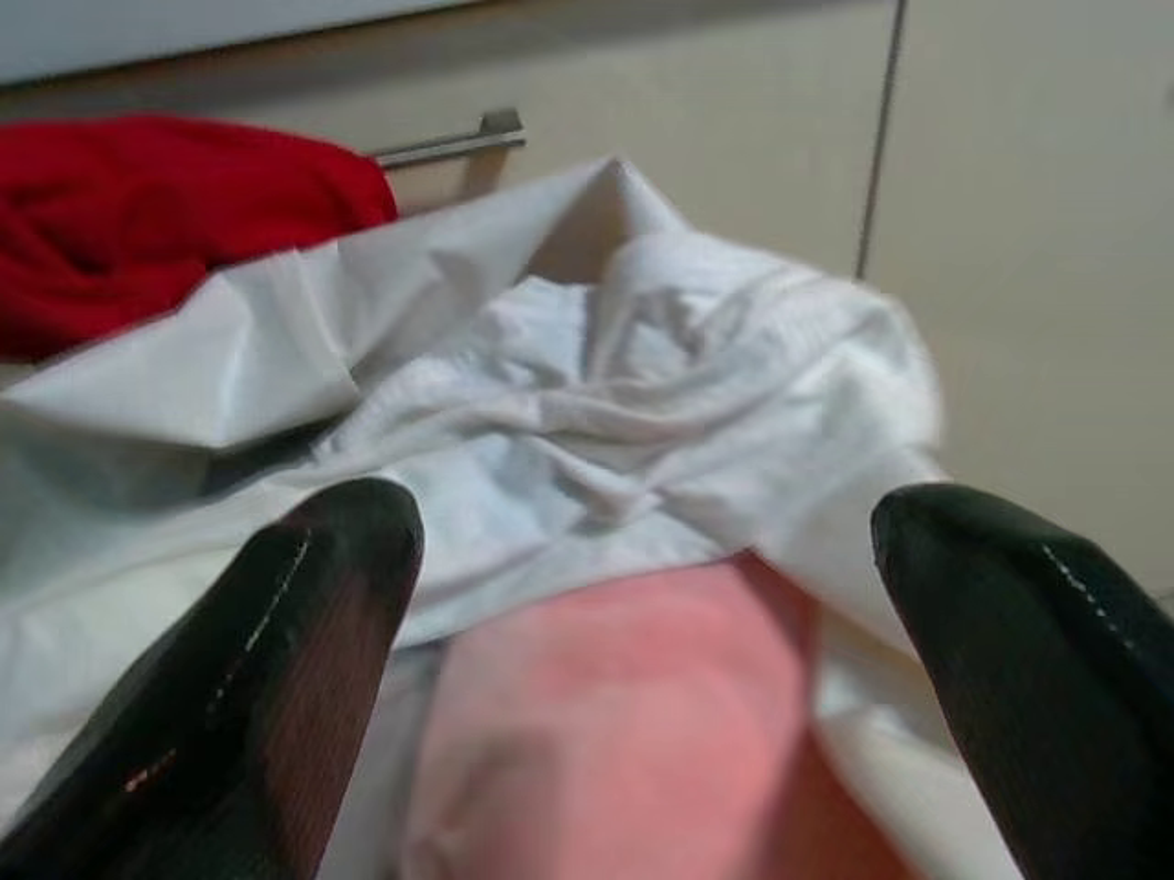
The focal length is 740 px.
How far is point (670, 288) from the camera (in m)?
0.239
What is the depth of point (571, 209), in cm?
25.2
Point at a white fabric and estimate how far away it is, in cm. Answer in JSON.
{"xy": [606, 393], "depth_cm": 24.0}
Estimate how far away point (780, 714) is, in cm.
19.5
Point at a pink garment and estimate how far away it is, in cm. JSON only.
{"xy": [617, 734], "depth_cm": 19.7}
